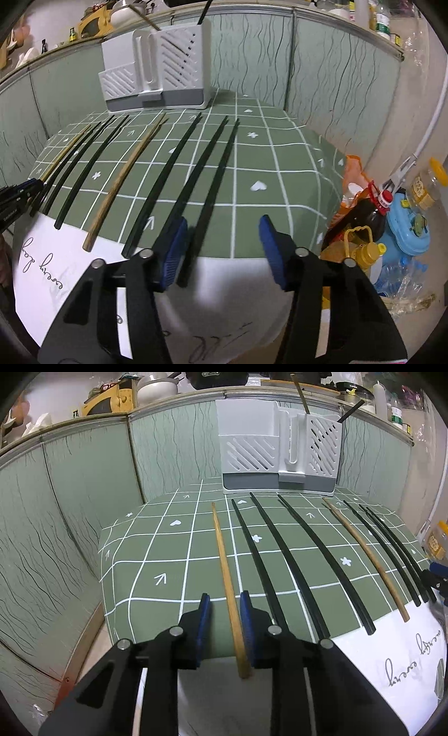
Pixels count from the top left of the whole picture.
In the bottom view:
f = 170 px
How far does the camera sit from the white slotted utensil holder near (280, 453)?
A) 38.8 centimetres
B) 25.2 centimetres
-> B
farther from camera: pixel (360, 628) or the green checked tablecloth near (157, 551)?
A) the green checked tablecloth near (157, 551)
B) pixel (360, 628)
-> A
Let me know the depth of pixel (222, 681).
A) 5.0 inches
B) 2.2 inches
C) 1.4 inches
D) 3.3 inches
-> D
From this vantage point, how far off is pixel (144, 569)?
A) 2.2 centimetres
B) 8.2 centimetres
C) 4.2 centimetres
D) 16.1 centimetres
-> D
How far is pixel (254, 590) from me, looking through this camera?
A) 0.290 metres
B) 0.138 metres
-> B
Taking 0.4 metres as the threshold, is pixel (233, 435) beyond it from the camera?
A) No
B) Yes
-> A
